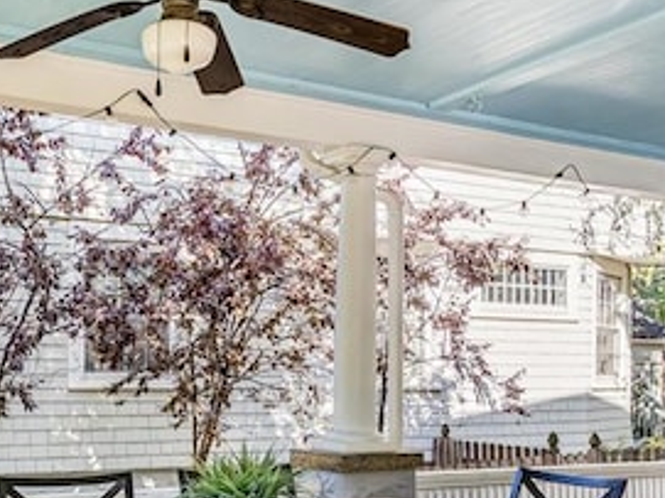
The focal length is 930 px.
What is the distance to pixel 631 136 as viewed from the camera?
6.17 metres

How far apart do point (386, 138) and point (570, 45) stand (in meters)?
1.25

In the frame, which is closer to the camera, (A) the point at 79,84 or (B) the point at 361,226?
(A) the point at 79,84

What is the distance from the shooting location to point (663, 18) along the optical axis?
13.6ft

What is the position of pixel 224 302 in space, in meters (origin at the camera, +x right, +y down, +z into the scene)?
(-0.82, 0.41, 7.00)

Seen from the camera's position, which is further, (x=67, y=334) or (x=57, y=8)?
(x=67, y=334)

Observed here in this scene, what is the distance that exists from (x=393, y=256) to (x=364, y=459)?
123 cm

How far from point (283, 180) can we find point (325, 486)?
10.0 ft

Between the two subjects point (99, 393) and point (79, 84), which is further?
point (99, 393)

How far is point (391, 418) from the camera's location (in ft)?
17.8

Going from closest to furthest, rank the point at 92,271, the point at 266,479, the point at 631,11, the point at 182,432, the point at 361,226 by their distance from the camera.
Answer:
the point at 266,479 → the point at 631,11 → the point at 361,226 → the point at 92,271 → the point at 182,432

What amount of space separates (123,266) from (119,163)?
101 centimetres

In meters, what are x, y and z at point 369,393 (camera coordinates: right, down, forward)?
(0.20, 0.80, 5.13)

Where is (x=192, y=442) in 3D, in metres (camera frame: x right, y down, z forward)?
(-1.16, 1.61, 7.53)

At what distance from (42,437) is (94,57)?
13.5 ft

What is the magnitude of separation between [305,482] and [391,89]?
2.19 metres

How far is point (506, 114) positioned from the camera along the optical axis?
5.57m

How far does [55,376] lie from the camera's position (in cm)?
741

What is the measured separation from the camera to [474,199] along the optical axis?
376 inches

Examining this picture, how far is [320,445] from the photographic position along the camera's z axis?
5.17 m

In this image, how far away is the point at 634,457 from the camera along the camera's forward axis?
24.0 ft

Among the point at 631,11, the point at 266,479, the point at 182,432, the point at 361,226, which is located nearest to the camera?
the point at 266,479

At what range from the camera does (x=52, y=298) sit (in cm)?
676
